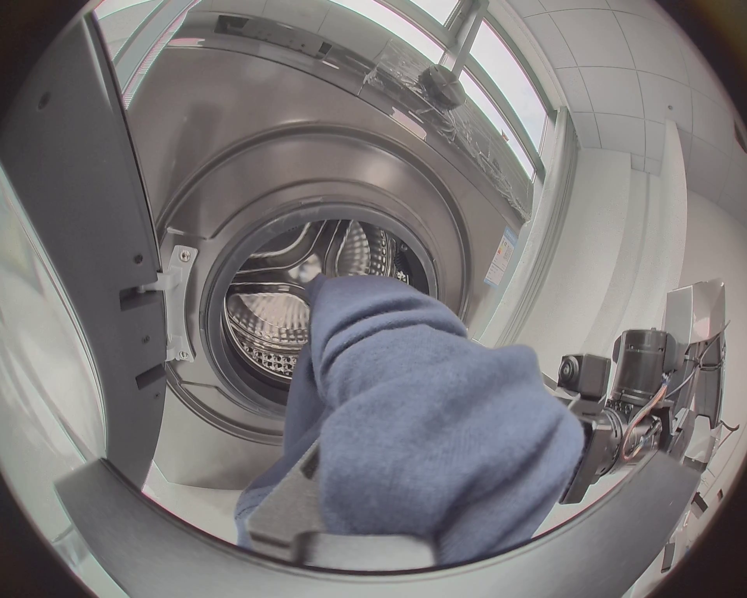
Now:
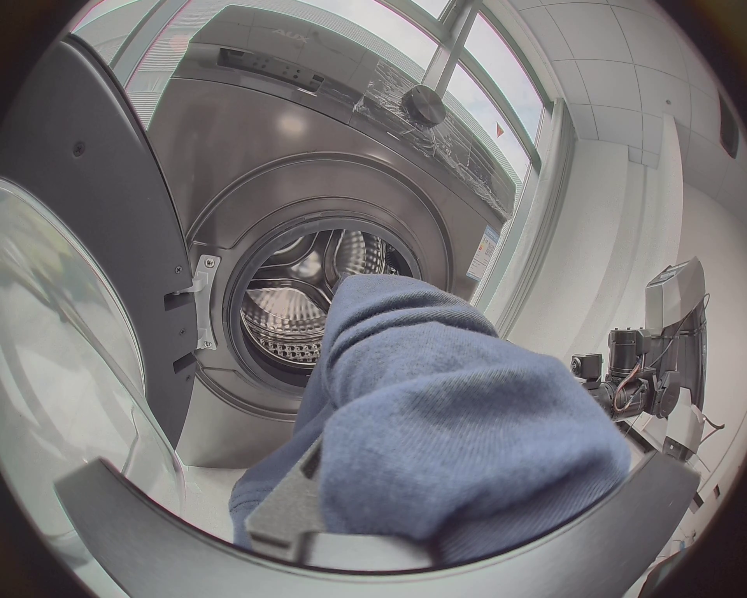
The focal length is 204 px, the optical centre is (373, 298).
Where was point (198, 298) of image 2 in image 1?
[170, 299]
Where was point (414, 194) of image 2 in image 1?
[431, 183]
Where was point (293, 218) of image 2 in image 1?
[288, 202]
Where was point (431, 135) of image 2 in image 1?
[451, 118]
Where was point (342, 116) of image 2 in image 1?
[351, 87]
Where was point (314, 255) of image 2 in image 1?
[314, 258]
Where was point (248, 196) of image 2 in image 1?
[235, 174]
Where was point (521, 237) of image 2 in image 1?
[526, 246]
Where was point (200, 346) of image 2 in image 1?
[173, 357]
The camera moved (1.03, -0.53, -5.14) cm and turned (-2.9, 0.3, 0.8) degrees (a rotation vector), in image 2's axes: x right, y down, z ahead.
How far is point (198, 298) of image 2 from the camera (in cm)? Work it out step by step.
In image 1: (170, 299)
Lens distortion: too large to triangulate
Depth by eye ~ 20.3 cm
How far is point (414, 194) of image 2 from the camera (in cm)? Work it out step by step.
In image 1: (431, 183)
Lens distortion: too large to triangulate
Depth by eye ~ 27.1 cm
